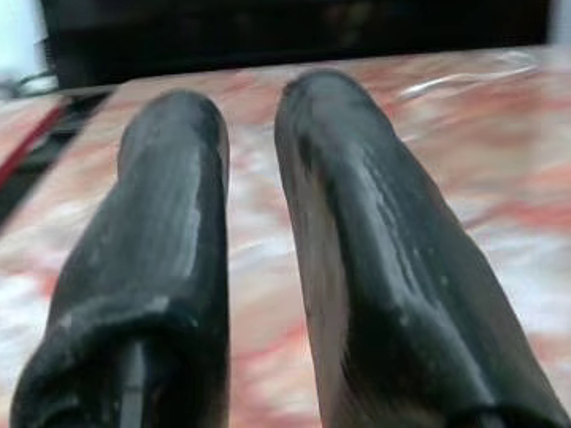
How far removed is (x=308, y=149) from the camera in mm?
82

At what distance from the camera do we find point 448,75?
0.947m

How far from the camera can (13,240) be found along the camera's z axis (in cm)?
54.0

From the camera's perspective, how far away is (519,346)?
0.077 meters

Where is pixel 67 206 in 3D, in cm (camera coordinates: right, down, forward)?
(-21.1, -0.7, 59.9)

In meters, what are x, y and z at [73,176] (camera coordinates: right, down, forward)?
(-0.230, -0.041, 0.671)

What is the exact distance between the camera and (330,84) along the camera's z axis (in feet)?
0.307

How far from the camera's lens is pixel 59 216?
0.581m

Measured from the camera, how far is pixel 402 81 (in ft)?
3.064

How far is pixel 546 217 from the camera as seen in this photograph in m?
0.499

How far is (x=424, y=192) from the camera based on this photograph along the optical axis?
0.247ft

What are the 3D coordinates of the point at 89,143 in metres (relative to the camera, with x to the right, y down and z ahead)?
(-0.244, -0.088, 0.768)
